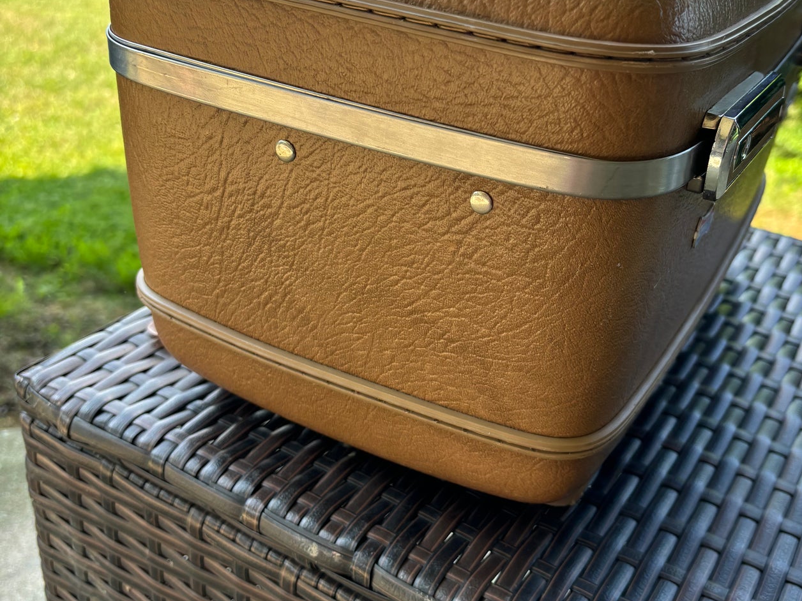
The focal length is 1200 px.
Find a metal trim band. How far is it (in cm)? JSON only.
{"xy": [402, 132], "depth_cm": 46.6}
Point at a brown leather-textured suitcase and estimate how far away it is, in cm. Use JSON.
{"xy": [452, 133], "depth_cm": 45.6}
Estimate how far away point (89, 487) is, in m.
0.59
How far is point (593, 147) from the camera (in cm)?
43.6
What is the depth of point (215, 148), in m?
0.52
